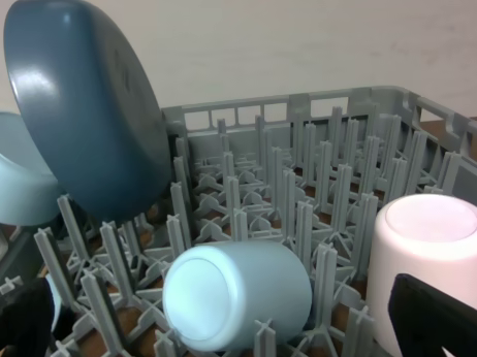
The real-world width of the blue cup @ (x=239, y=292) is close to 0.063 m.
The z-distance from the camera to the pink cup @ (x=430, y=261) is 0.168 m.
The distance of the blue cup @ (x=239, y=292) from the pink cup @ (x=430, y=261) is about 0.099 m.
The depth of the blue cup @ (x=239, y=292) is 0.181 m.
